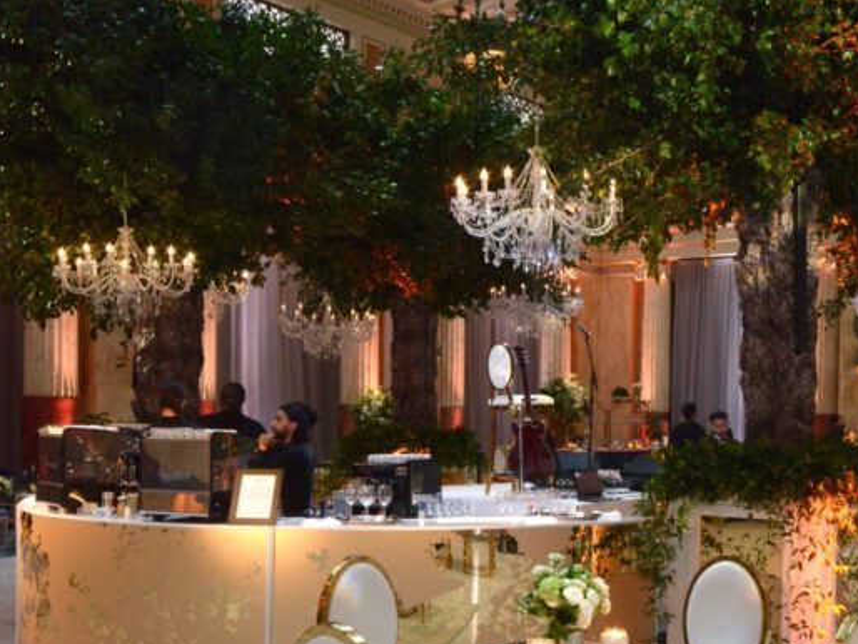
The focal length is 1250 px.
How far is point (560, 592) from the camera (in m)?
2.92
